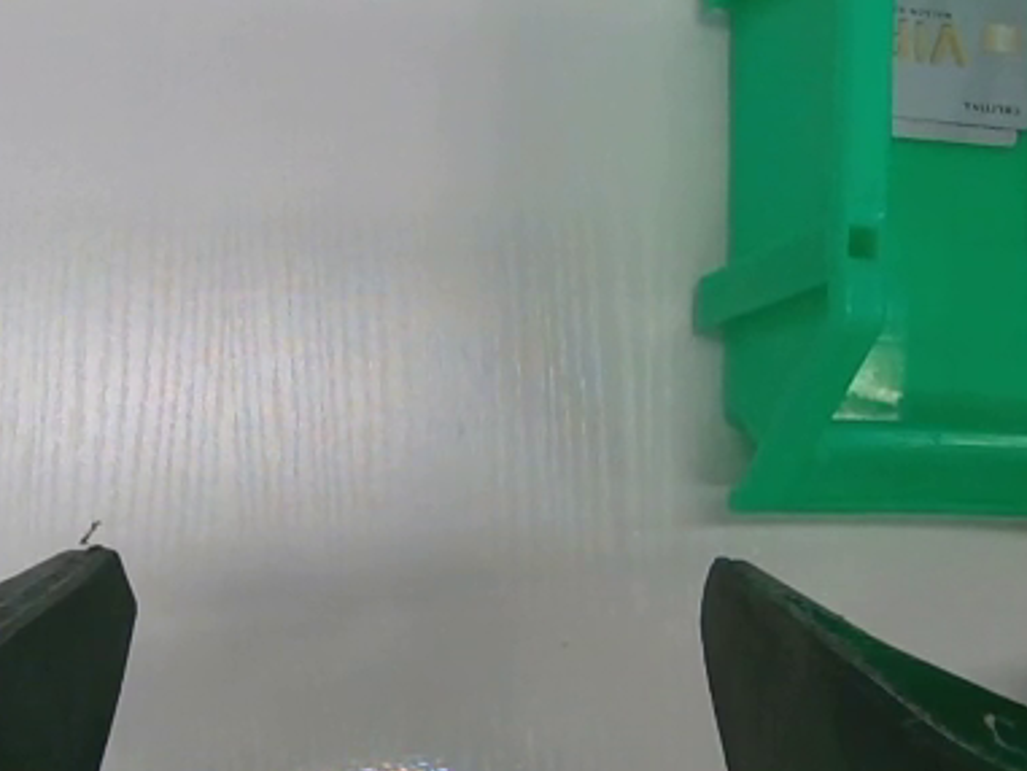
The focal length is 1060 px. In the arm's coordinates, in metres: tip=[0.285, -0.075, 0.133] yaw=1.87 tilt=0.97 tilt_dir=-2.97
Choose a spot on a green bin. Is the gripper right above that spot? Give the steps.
Green bin: at (788, 284)
Going straight down, the gripper lands at: (347, 551)
Error right in the image ≈ 0.095 m
Error up in the image ≈ 0.062 m
Image right, in the arm's axes = (cos(yaw), sin(yaw)) = (cos(1.87), sin(1.87)) = (-0.295, 0.956)
Image up, in the arm's axes = (-sin(yaw), cos(yaw)) = (-0.956, -0.295)
Move = error right × image right + error up × image up = 0.095 × (-0.295, 0.956) + 0.062 × (-0.956, -0.295) = (-0.087, 0.073) m
New position = tip + move = (0.285, -0.075) + (-0.087, 0.073) = (0.198, -0.002) m
Length of the move = √((-0.087)² + 0.073²) = 0.114 m
Lined up (within 0.02 m)? 0.114 ≥ 0.02, so no
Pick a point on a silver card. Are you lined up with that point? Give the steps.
Silver card: at (960, 41)
Going straight down, the gripper lands at: (347, 551)
Error right in the image ≈ 0.175 m
Error up in the image ≈ 0.147 m
Image right, in the arm's axes = (cos(yaw), sin(yaw)) = (cos(1.87), sin(1.87)) = (-0.295, 0.956)
Image up, in the arm's axes = (-sin(yaw), cos(yaw)) = (-0.956, -0.295)
Move = error right × image right + error up × image up = 0.175 × (-0.295, 0.956) + 0.147 × (-0.956, -0.295) = (-0.192, 0.124) m
New position = tip + move = (0.285, -0.075) + (-0.192, 0.124) = (0.093, 0.049) m
Length of the move = √((-0.192)² + 0.124²) = 0.229 m
Lined up (within 0.02 m)? 0.229 ≥ 0.02, so no
